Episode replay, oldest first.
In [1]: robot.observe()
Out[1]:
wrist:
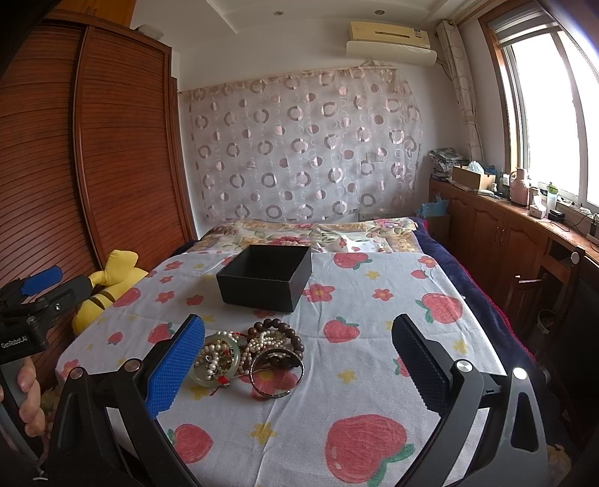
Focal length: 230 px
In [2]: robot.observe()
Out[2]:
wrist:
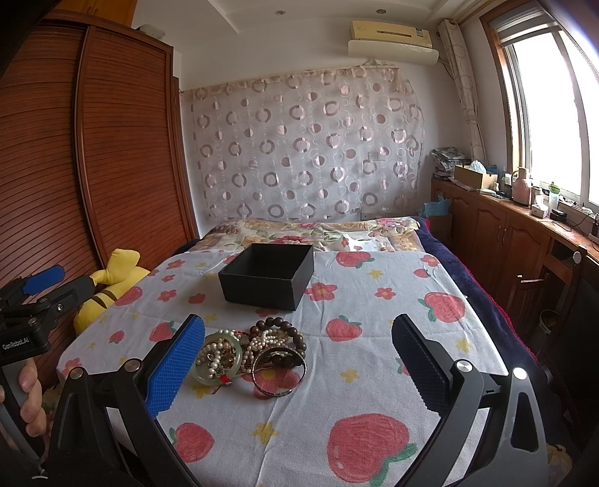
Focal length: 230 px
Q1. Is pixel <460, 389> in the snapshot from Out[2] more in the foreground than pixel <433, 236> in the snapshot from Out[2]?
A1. yes

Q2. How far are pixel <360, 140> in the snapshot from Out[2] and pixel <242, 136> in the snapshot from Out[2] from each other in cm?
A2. The distance is about 112.2 centimeters.

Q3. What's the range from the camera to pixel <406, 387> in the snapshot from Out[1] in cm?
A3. 19.8 centimeters, roughly.

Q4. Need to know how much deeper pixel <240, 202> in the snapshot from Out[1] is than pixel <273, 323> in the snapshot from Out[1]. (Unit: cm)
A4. The gap is 194.3 centimeters.

